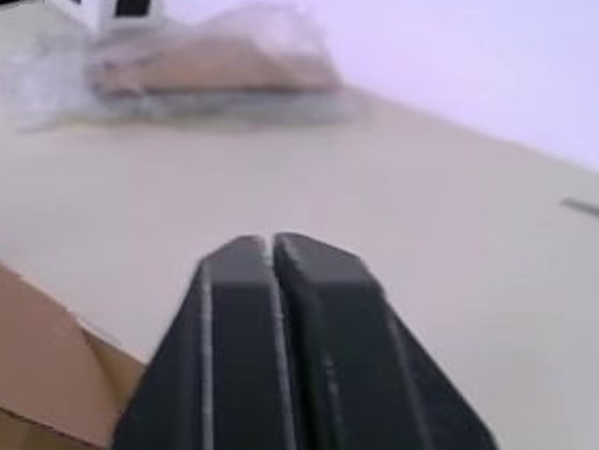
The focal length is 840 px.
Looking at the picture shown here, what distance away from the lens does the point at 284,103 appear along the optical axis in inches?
27.54

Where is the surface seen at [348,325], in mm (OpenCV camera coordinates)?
(4, 9, 74)

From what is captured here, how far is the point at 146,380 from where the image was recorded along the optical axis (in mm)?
70

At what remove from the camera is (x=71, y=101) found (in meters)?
0.62

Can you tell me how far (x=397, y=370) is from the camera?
7.0cm

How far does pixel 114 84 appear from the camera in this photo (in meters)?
0.63

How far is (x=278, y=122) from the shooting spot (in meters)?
0.68

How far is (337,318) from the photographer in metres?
0.07

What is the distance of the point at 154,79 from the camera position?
0.64 m

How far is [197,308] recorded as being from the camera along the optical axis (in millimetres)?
76
